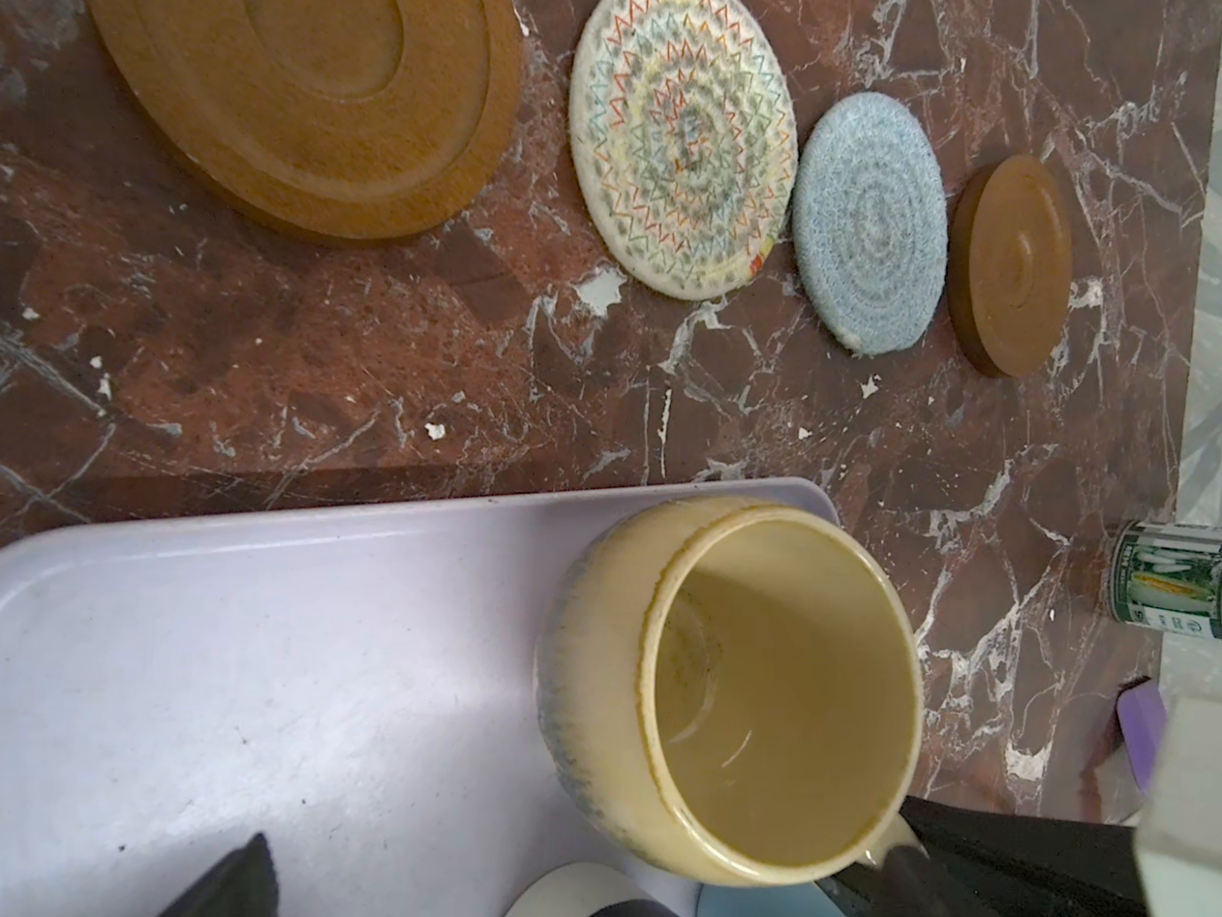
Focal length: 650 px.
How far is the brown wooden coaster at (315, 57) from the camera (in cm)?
17.1
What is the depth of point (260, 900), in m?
0.09
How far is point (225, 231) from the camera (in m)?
0.17
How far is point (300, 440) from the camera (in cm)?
18.6
